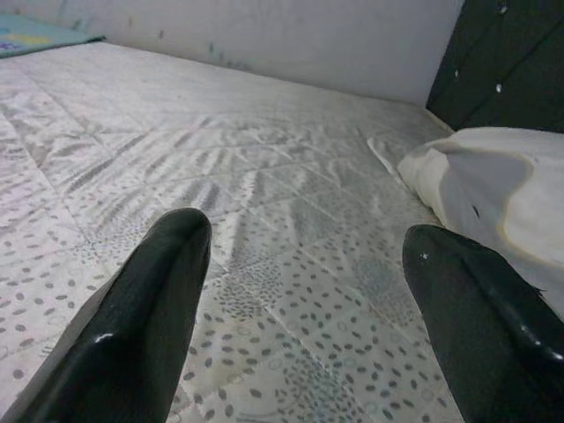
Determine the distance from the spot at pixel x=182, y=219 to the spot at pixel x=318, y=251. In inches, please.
Somewhere around 14.0 inches.
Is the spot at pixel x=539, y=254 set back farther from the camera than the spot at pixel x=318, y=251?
No
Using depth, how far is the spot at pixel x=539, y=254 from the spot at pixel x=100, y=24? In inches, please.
~59.8 inches
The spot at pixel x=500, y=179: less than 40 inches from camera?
Yes
